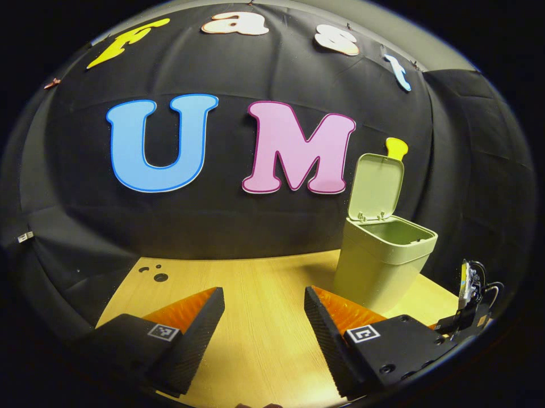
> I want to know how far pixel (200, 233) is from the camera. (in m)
That's 0.549 m.
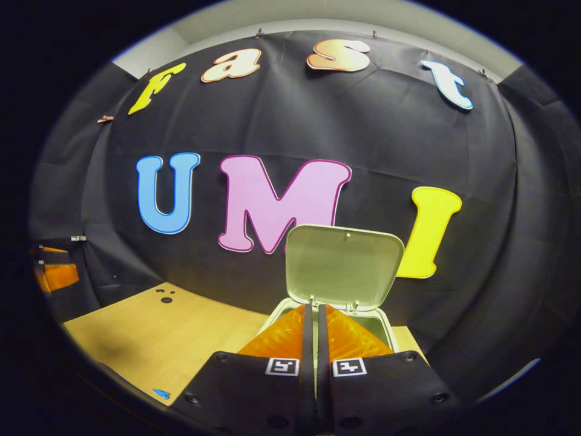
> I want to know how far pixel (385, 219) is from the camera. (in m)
That's 0.446 m.
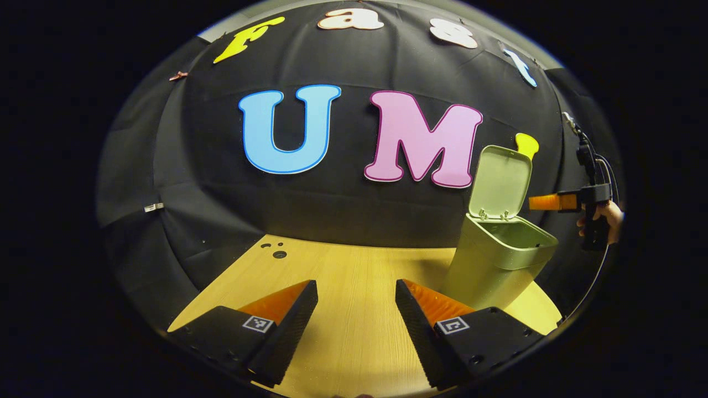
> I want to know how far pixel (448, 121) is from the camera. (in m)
That's 0.411 m.
